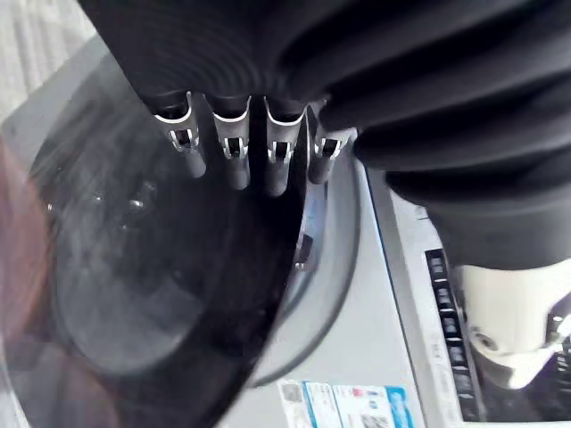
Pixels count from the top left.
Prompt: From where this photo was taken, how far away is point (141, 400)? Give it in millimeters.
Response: Estimated at 207 mm.

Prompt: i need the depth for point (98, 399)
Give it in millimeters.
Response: Close to 225 mm.

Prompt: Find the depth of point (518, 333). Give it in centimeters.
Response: About 11.2 cm.

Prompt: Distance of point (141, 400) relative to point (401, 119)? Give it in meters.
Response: It's about 0.259 m.

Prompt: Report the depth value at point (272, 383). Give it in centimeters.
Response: About 25.3 cm.

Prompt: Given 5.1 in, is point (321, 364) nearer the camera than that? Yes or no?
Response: No

